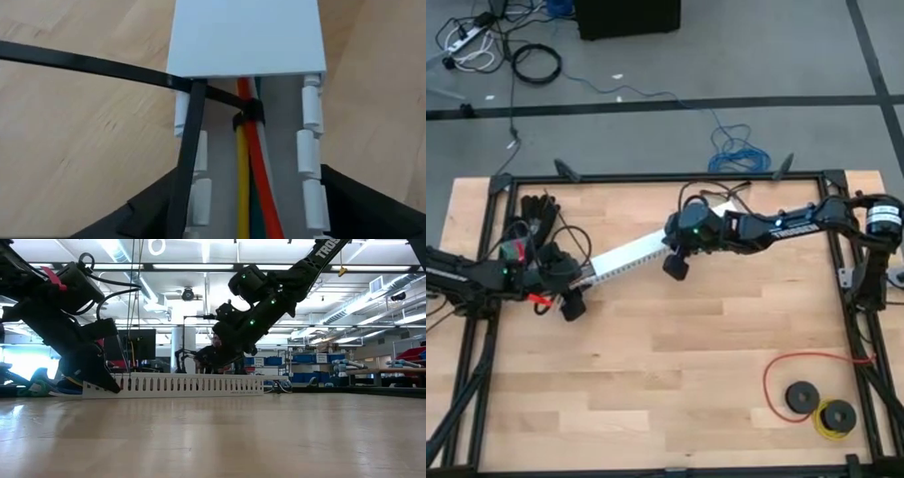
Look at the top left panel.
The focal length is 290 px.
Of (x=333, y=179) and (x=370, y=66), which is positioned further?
(x=370, y=66)

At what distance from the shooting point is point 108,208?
0.132 meters

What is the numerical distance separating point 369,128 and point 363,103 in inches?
0.50

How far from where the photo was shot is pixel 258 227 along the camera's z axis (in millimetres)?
88

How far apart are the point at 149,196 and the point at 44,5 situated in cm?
17.3

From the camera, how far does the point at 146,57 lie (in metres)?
0.161

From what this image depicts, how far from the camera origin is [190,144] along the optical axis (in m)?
0.078

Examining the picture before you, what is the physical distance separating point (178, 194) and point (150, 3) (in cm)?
14.2

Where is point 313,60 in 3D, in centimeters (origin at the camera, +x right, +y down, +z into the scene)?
(2.8, -1.6, 7.9)

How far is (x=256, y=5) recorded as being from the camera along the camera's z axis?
9.1 cm

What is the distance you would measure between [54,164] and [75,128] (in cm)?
2.0

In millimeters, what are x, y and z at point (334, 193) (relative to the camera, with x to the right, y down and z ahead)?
(37, 23, 86)

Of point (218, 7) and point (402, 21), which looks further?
point (402, 21)

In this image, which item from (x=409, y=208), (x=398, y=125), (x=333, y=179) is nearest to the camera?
(x=409, y=208)

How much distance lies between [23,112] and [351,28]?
178 mm

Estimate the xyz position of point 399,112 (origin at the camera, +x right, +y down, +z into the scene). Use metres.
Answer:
(0.083, -0.003, 0.125)

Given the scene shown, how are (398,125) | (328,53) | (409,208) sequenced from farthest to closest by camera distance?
(328,53) → (398,125) → (409,208)

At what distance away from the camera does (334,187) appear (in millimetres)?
87

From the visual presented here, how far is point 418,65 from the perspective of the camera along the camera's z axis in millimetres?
133

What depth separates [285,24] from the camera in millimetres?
87

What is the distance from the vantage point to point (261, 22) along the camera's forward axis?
88mm

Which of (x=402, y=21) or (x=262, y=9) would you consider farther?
(x=402, y=21)

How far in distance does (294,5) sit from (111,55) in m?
0.111
